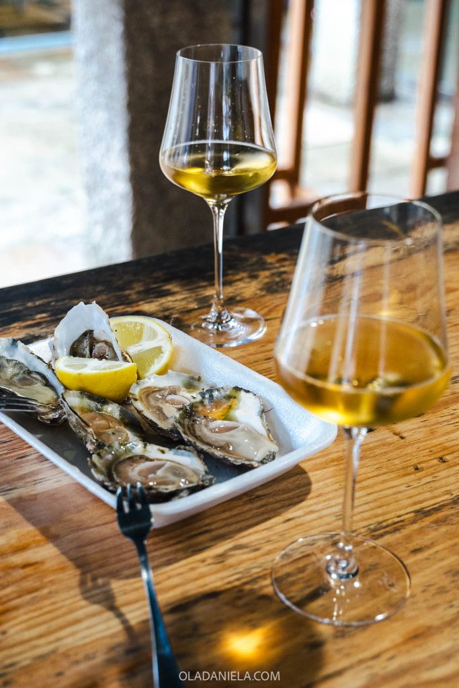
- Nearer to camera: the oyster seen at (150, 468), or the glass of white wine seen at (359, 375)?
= glass of white wine
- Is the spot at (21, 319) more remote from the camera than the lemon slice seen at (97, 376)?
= yes
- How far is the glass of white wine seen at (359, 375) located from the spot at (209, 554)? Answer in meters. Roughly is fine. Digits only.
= 0.15
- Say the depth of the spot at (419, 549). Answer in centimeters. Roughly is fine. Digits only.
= 73
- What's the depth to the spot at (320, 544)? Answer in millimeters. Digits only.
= 732
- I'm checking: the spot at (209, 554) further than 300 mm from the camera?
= yes
